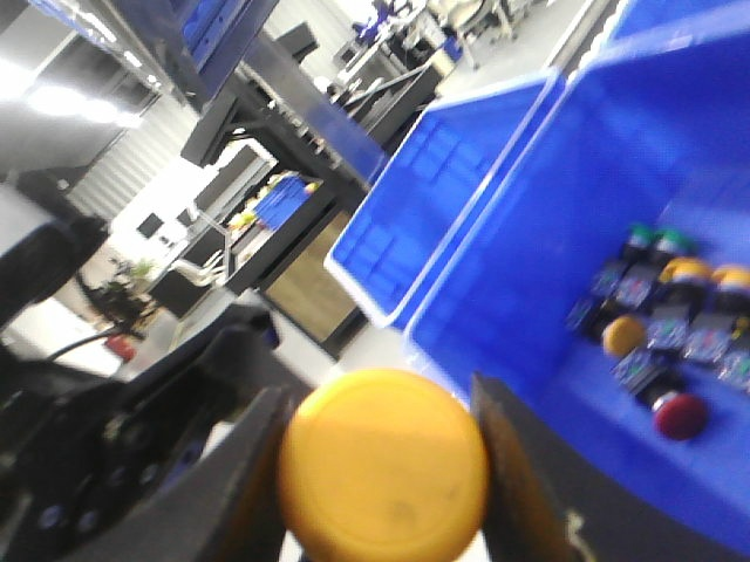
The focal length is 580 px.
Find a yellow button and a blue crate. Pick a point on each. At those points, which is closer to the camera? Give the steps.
Yellow button: at (383, 471), depth ≈ 9.6 cm
Blue crate: at (415, 216), depth ≈ 97.3 cm
Comparison: 9.6 < 97.3
Answer: yellow button
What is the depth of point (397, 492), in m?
0.094
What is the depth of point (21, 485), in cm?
15.3
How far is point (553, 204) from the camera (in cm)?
55.9
